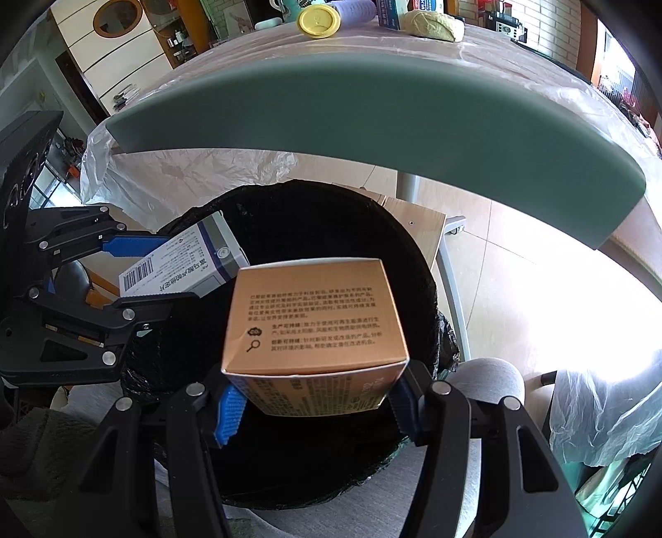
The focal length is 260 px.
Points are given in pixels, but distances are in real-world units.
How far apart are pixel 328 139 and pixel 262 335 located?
0.069 m

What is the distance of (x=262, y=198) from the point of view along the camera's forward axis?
7.98 inches

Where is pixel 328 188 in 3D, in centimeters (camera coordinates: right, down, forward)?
(0.8, -6.6, 17.9)

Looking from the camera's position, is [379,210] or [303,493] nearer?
[303,493]

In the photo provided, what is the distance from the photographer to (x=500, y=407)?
59 mm

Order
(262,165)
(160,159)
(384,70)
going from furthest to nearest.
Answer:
1. (262,165)
2. (160,159)
3. (384,70)

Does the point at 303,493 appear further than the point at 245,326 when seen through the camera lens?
Yes

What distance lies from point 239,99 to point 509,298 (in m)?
1.032

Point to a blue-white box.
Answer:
(414, 3)

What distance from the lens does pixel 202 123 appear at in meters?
0.092

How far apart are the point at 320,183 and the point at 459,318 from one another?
662 millimetres

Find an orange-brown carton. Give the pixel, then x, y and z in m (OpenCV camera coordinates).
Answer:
[310, 318], at (-0.002, 0.013, 0.080)

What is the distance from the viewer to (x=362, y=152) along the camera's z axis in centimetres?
7.7

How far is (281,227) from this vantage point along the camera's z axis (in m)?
0.220

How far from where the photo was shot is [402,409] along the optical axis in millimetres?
76

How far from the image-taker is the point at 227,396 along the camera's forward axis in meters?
0.074

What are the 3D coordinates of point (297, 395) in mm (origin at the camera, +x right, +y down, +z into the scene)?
(-7, 41, 82)

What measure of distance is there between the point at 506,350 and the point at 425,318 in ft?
2.799

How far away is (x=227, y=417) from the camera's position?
0.229 feet
